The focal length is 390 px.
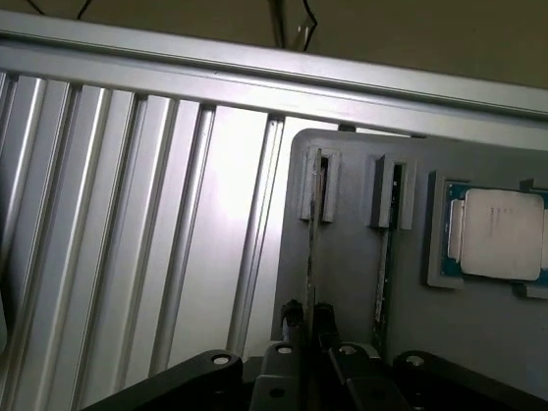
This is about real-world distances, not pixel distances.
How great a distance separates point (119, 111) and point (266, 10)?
0.999 m

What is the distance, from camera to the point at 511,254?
184mm

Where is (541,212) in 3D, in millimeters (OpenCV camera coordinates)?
(130, 3, 185)

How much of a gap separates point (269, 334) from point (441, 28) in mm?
1116

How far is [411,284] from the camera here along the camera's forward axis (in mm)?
198

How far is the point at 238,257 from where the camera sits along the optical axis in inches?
8.31

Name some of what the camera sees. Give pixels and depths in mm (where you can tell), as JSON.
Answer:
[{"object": "grey holder", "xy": [354, 154], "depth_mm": 204}, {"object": "processor", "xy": [501, 234], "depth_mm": 185}, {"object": "ram", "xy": [311, 258]}]

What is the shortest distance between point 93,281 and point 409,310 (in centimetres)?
17.1

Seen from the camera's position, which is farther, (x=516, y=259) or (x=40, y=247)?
(x=40, y=247)

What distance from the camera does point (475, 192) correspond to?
18.8cm

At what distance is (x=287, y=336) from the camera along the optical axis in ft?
0.411

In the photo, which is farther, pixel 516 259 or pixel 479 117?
pixel 479 117

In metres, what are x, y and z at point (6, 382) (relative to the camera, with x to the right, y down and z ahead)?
(-0.149, 0.098, 0.213)

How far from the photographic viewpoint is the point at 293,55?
0.703 ft

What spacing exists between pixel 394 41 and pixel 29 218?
1066mm

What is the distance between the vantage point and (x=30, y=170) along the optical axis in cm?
22.0

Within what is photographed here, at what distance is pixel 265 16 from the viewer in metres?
1.083

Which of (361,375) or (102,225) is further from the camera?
(102,225)
